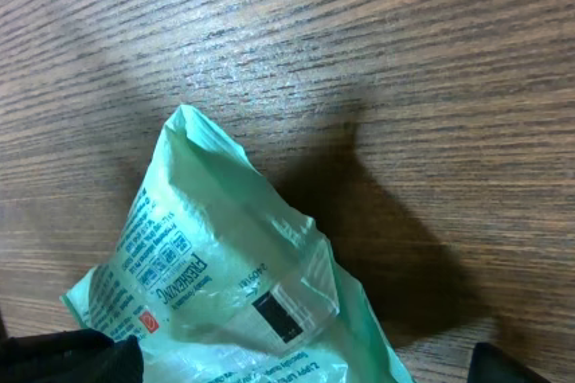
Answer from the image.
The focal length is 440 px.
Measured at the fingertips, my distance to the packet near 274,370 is 0.7 cm.
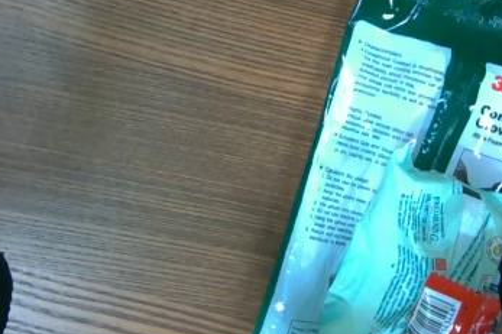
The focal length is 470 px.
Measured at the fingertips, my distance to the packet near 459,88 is 18.5 cm.
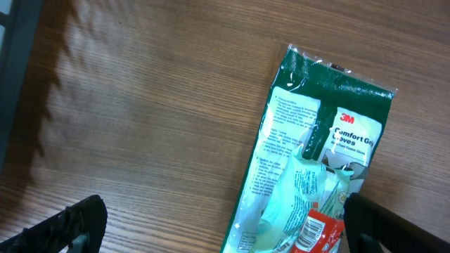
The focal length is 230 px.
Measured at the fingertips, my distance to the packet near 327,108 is 19.1 cm.
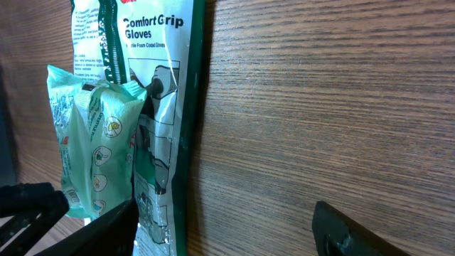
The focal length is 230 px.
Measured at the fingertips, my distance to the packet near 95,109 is 10.2 cm.
